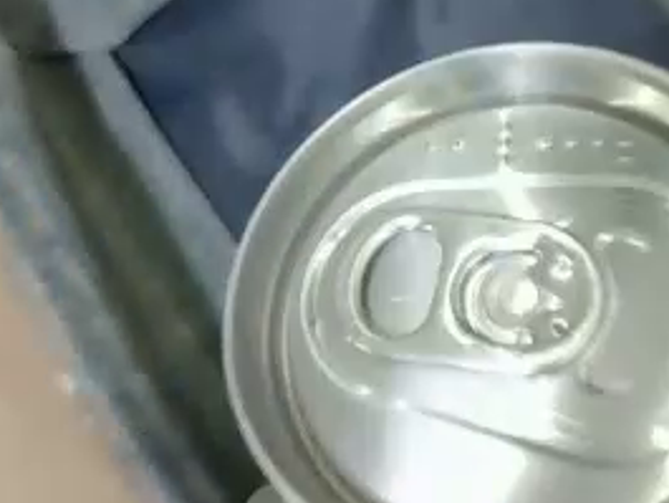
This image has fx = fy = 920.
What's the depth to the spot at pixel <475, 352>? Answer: Approx. 9.6 cm
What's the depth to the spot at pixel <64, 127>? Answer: Approx. 29.9 cm
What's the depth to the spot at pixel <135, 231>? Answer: Approx. 30.6 cm
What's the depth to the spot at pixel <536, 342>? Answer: Approx. 9.5 cm
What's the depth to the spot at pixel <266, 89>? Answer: Approx. 30.2 cm
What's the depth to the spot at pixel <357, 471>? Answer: Approx. 9.6 cm
